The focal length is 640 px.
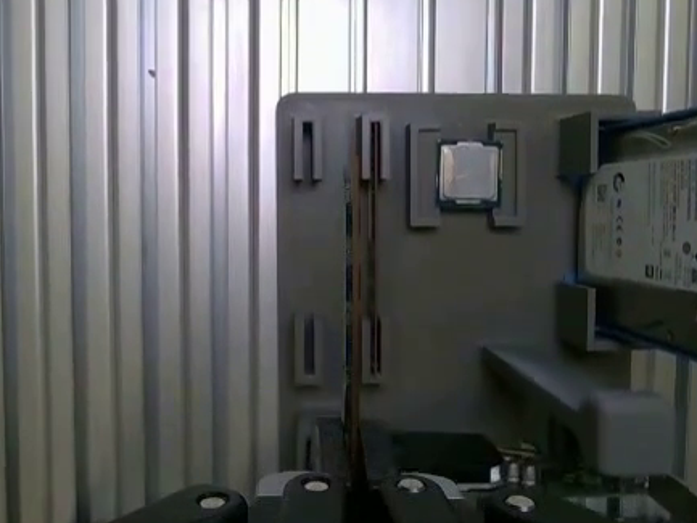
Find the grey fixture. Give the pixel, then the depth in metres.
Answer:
(432, 316), 0.367 metres

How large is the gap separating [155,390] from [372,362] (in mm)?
125

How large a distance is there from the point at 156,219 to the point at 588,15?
0.895 ft

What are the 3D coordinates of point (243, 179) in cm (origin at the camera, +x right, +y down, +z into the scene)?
(-5.9, -4.6, 35.4)

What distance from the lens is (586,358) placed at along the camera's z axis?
381 mm

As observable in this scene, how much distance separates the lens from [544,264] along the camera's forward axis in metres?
0.372

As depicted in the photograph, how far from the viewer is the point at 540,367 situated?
321mm

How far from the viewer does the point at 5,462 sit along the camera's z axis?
0.352 metres

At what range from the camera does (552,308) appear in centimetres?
37.4

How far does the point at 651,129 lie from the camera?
30.3 cm

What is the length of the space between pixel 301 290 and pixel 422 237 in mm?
74

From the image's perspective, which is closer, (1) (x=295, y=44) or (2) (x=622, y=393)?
(2) (x=622, y=393)

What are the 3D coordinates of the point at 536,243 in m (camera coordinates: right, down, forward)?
(0.107, -0.010, 0.370)

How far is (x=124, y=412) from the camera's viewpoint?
0.357m

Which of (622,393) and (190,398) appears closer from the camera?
(622,393)

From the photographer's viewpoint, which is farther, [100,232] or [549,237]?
[549,237]

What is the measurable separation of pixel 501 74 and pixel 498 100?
17mm

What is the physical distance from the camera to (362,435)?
0.148m
